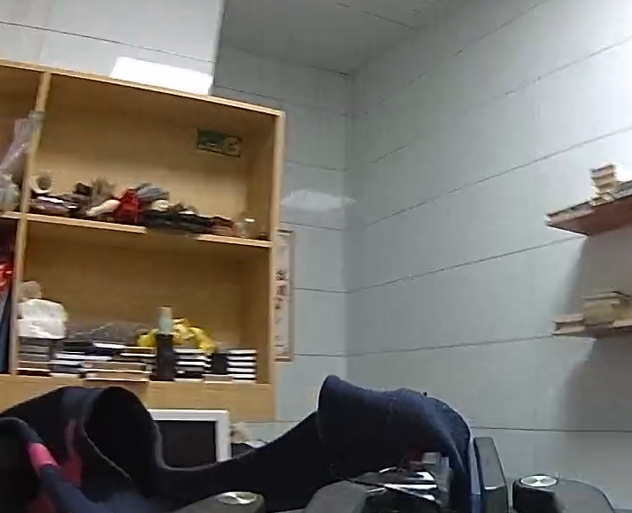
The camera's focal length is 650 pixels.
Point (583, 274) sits 1.840 meters from the camera.
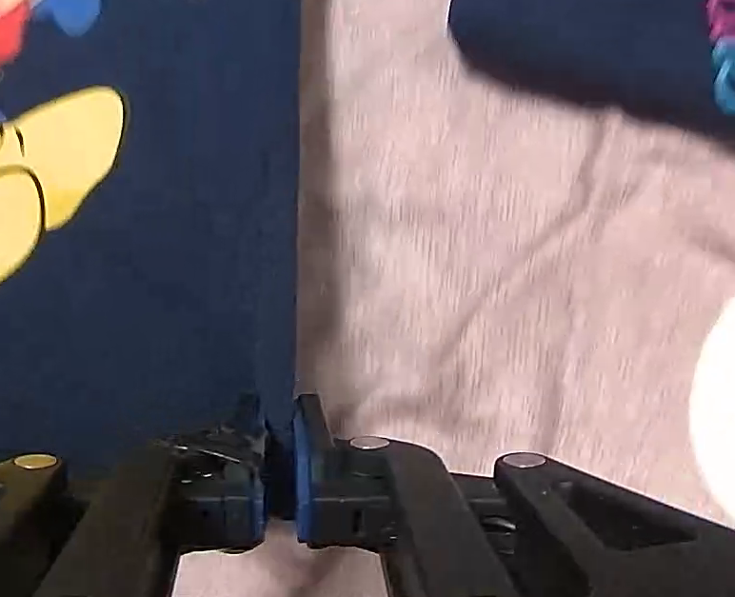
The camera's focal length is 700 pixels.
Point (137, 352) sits 0.197 meters from the camera.
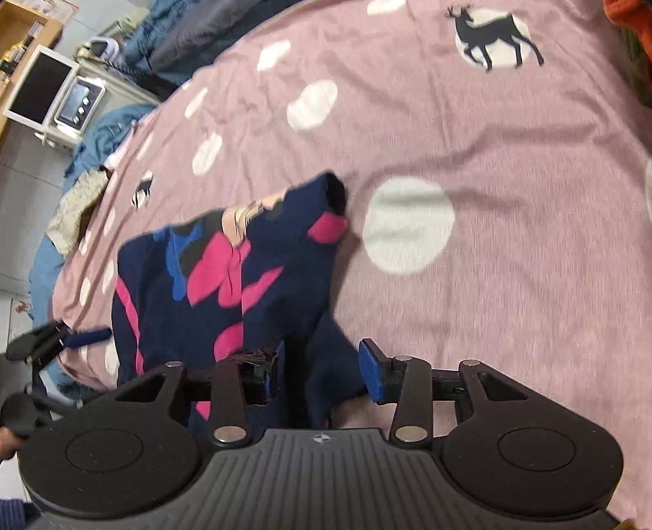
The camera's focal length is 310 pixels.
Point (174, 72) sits 1.039 meters from the camera.
